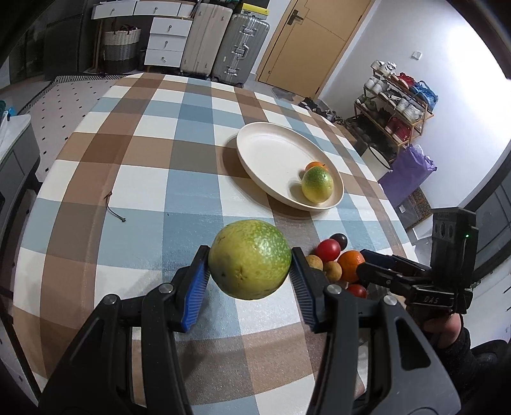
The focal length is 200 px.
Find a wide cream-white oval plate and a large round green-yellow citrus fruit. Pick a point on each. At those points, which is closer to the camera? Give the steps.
Wide cream-white oval plate: pixel (264, 150), depth ≈ 32.7 cm
Large round green-yellow citrus fruit: pixel (249, 259), depth ≈ 9.4 cm
Depths: 9.4 < 32.7
Closer to the camera: large round green-yellow citrus fruit
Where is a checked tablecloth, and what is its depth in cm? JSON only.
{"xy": [153, 191], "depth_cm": 20.4}
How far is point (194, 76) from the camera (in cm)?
147.7
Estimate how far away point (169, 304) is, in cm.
6.9
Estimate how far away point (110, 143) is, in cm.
21.8
